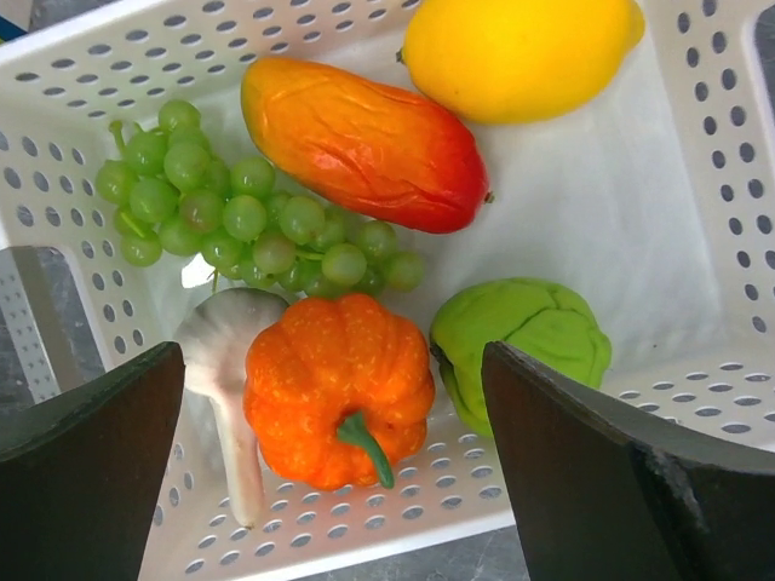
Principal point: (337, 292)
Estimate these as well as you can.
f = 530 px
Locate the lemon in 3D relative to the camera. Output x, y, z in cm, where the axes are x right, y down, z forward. (6.6, -9.2, 19.1)
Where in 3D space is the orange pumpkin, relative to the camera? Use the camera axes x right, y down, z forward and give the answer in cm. (-0.1, 3.4, 19.8)
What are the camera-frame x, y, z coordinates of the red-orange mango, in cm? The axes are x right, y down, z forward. (1.1, -5.7, 20.3)
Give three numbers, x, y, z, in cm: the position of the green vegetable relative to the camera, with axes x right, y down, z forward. (7.0, 1.5, 19.6)
